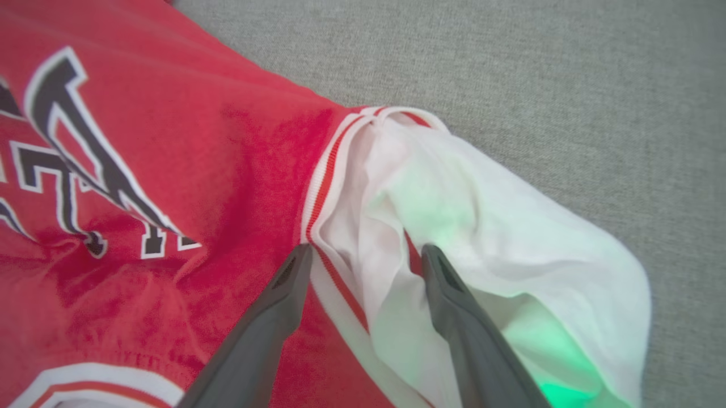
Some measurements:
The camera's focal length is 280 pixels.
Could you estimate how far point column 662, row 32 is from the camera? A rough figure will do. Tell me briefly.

The depth of point column 662, row 32 is 5 in.

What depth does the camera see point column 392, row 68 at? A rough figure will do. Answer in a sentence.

Point column 392, row 68 lies at roughly 5 in from the camera.

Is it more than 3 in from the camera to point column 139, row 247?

Yes

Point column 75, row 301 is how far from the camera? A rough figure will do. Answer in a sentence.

As far as I can tell, point column 75, row 301 is 4 in from the camera.

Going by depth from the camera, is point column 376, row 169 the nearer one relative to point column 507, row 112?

Yes

